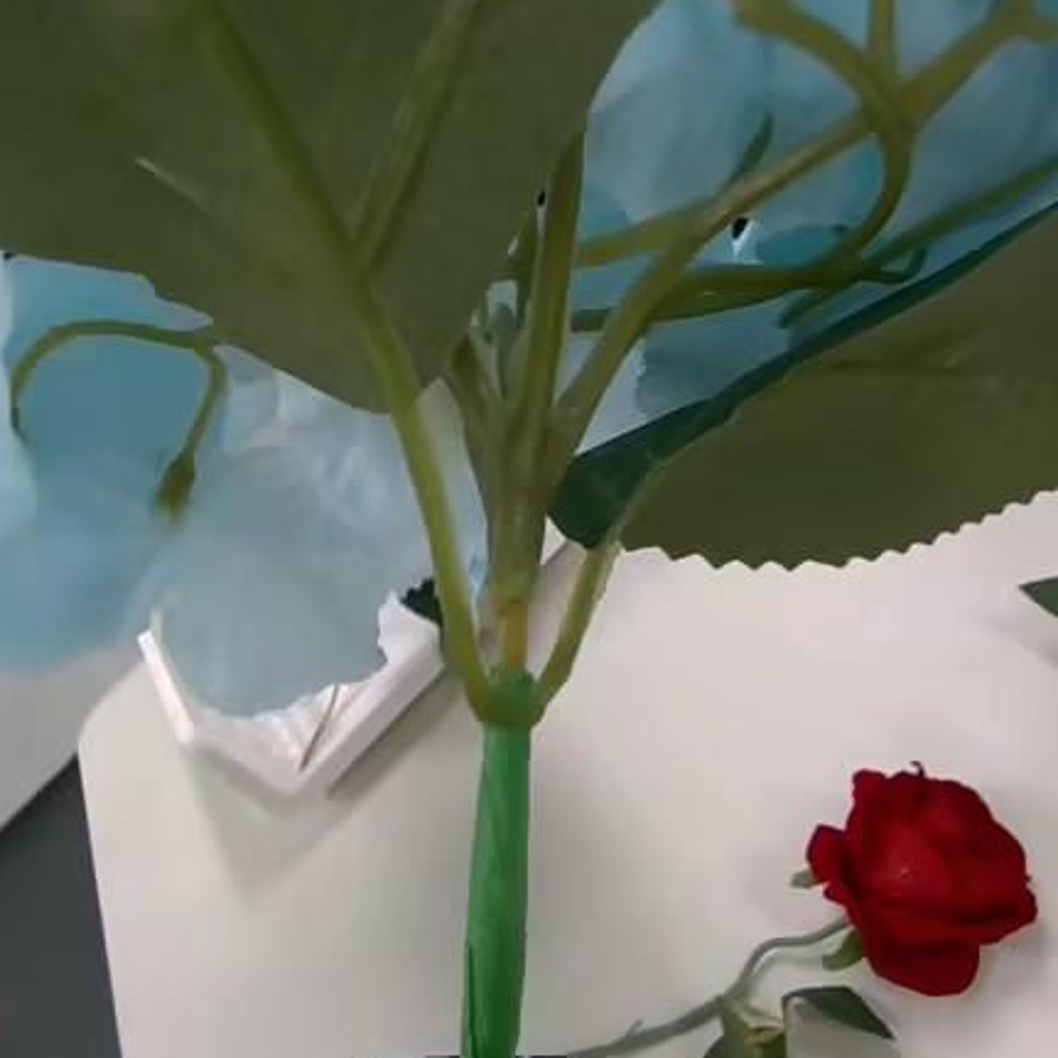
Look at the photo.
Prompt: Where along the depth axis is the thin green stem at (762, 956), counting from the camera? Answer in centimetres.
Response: About 47.0 centimetres.

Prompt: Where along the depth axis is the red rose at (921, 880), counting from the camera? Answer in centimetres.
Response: About 39.1 centimetres.

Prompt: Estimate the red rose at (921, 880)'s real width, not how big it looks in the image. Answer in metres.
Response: Around 0.077 metres, I'd say.

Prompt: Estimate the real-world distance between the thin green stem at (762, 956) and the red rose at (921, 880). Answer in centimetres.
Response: That's roughly 10.7 centimetres.

